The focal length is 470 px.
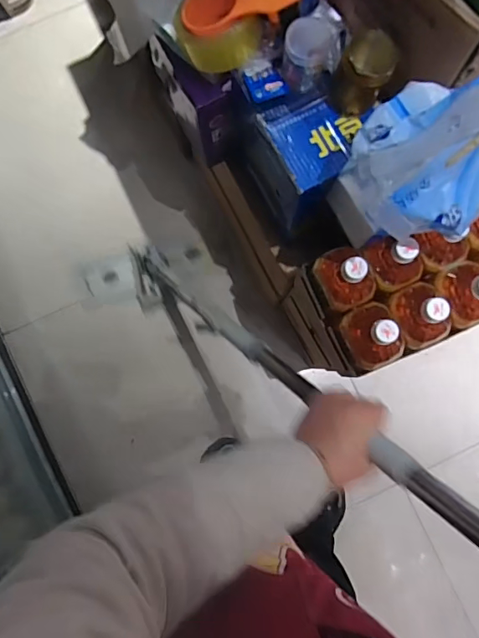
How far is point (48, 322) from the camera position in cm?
124.8

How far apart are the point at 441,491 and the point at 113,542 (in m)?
0.271

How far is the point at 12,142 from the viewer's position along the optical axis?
126.1 centimetres

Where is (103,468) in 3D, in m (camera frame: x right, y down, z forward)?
(-0.344, 0.377, 1.185)

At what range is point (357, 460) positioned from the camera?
0.465 m

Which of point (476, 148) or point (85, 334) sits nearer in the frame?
point (476, 148)

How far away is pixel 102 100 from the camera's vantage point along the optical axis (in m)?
1.246

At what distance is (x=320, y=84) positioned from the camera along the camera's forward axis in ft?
2.055

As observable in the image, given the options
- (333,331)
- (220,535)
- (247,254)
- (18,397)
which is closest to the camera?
(220,535)

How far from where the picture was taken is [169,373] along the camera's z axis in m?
1.233

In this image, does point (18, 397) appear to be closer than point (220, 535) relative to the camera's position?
No

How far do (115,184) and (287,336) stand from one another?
61.5 centimetres

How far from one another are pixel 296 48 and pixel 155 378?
0.874 m

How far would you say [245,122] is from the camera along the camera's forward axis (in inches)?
27.95

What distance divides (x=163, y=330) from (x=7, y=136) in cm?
67.0

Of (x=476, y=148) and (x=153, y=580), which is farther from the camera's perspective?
(x=476, y=148)

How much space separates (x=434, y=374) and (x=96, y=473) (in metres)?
0.908

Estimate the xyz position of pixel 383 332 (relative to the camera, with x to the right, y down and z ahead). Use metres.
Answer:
(0.184, 0.018, 0.598)

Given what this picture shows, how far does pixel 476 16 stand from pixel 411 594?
3.905 feet

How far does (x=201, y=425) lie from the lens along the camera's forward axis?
4.012 ft

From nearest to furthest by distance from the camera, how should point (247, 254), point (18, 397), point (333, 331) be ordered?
1. point (333, 331)
2. point (18, 397)
3. point (247, 254)

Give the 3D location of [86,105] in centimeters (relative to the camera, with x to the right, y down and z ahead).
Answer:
(-41.3, -57.5, 126.8)

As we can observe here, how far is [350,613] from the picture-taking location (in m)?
0.434
